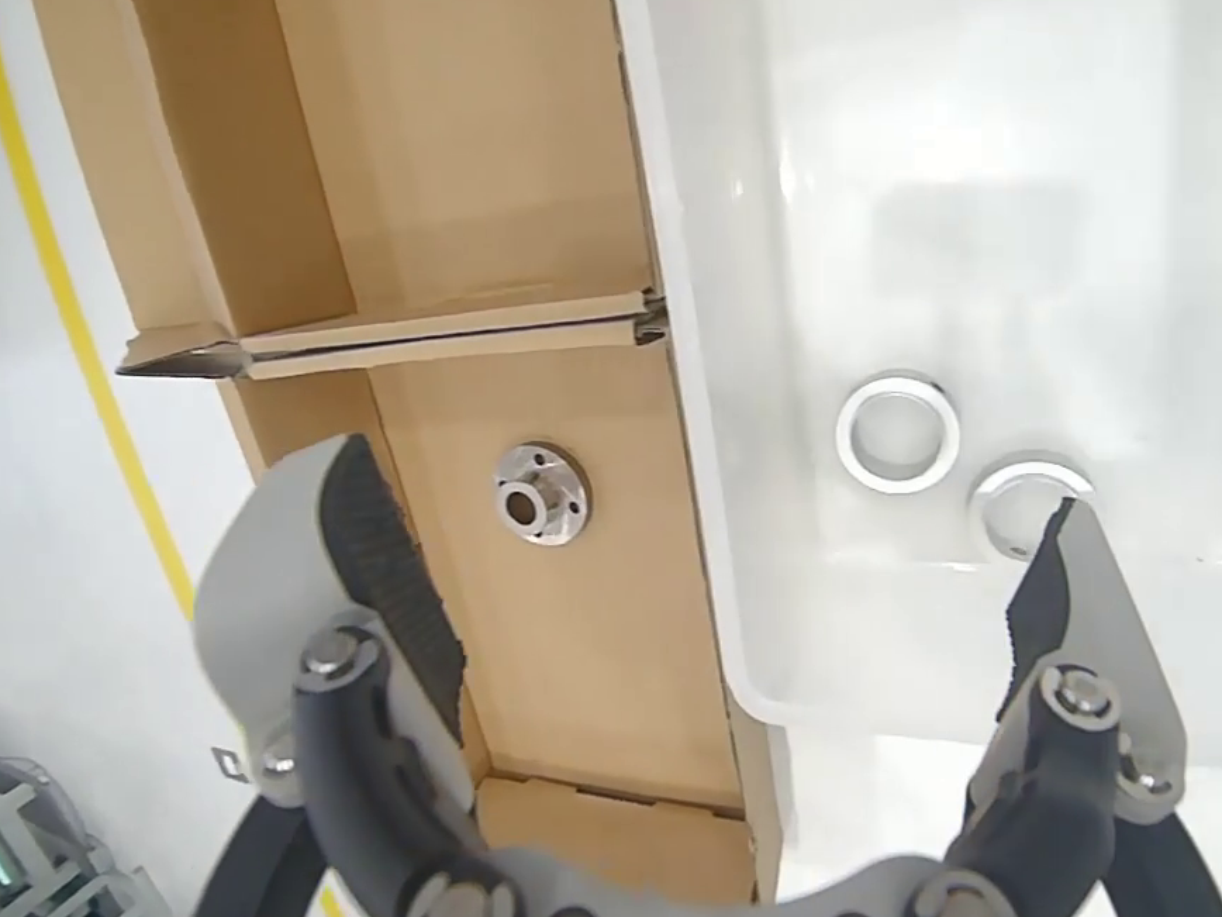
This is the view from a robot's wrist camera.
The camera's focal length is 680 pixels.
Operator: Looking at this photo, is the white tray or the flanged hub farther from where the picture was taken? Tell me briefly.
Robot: The flanged hub, by depth.
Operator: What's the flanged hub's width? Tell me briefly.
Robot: Around 4.7 cm, I'd say.
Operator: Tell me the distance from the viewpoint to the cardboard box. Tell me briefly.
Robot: The camera is 32.8 cm from the cardboard box.
